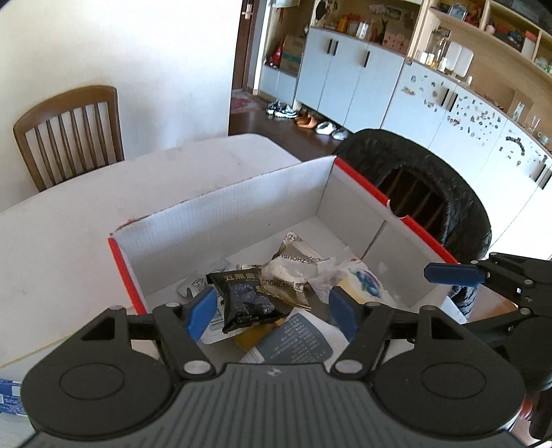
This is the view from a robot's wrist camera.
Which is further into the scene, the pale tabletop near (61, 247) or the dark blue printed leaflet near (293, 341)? The pale tabletop.
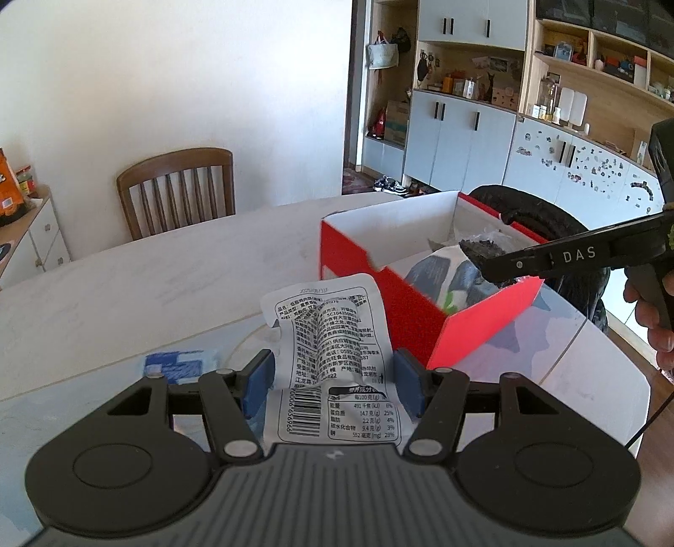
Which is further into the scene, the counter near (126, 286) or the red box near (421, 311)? The counter.
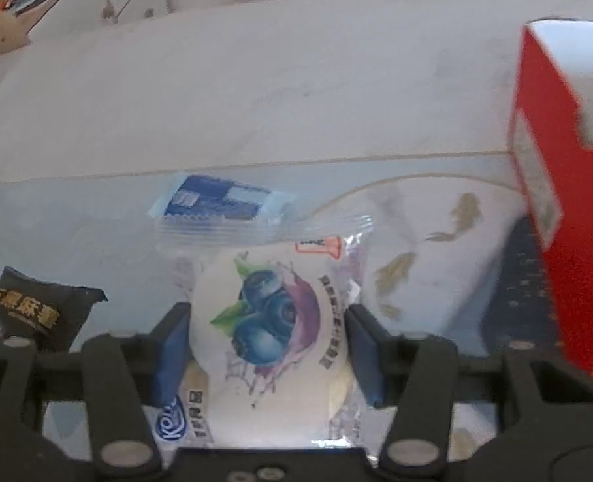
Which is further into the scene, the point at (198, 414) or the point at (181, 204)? The point at (181, 204).
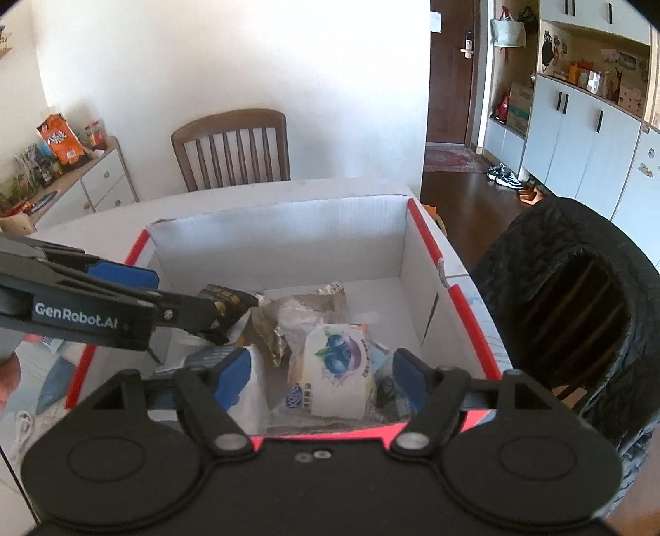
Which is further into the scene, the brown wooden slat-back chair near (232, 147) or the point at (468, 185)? The point at (468, 185).
